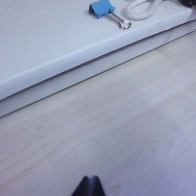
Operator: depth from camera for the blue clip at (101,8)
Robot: Approximately 251 millimeters.
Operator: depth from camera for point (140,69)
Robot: Approximately 287 millimeters.
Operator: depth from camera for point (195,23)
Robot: Approximately 312 millimeters.
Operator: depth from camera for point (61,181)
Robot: Approximately 195 millimeters.
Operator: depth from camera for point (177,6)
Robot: Approximately 274 millimeters.
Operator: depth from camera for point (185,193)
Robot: Approximately 191 millimeters.
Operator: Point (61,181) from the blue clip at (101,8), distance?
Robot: Approximately 178 millimeters.
